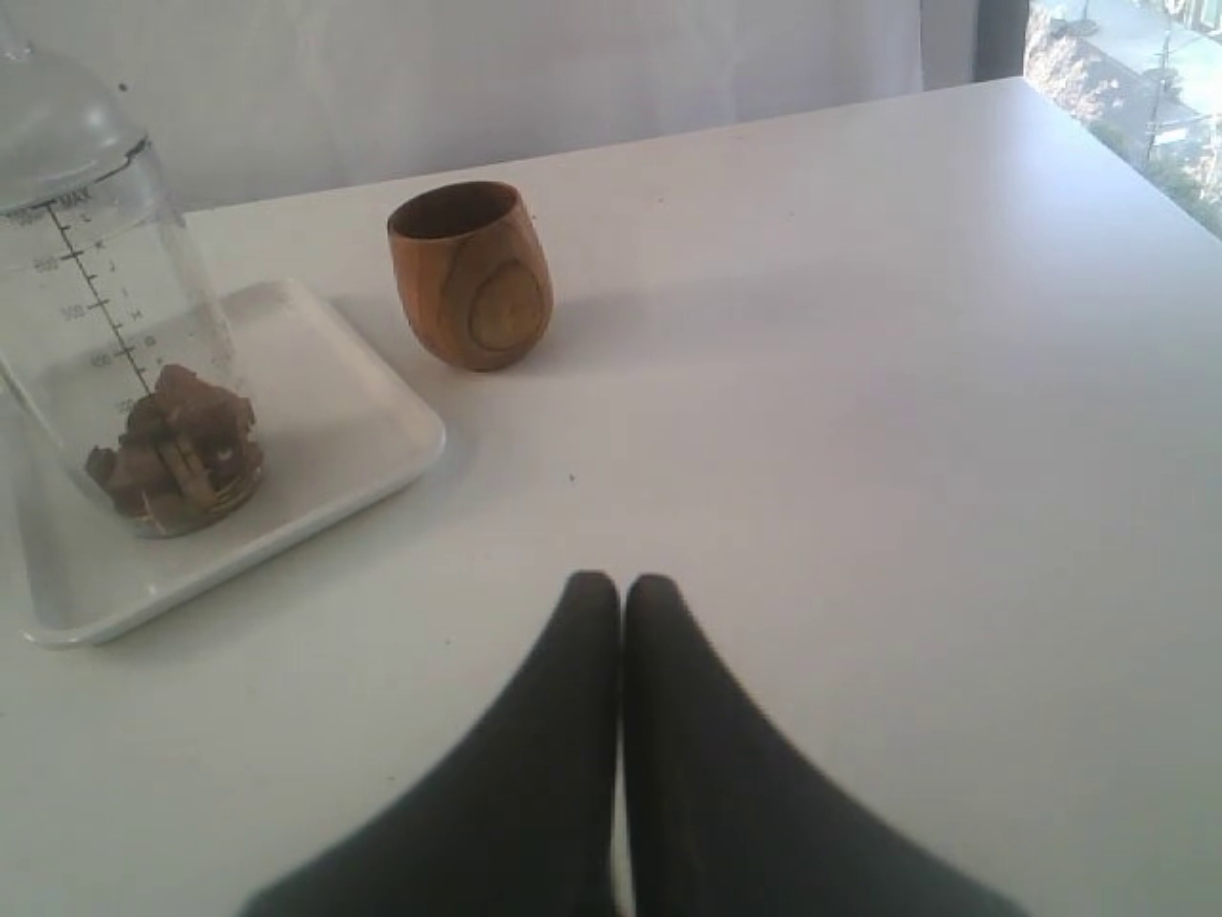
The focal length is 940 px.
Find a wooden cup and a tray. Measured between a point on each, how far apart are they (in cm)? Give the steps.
Wooden cup: at (472, 272), depth ~ 47.0 cm
Tray: at (323, 440), depth ~ 46.9 cm
Gap in the image plane ~ 11.2 cm
Depth gap = 47.0 - 46.9 = 0.1 cm
Total distance = sqrt(gap in the image plane**2 + depth gap**2) = sqrt(11.2**2 + 0.1**2) = 11.2 cm
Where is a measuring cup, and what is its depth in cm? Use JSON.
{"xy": [115, 323], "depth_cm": 36.7}
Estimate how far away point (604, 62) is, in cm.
77.8
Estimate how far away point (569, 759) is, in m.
0.076
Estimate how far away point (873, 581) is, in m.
0.336
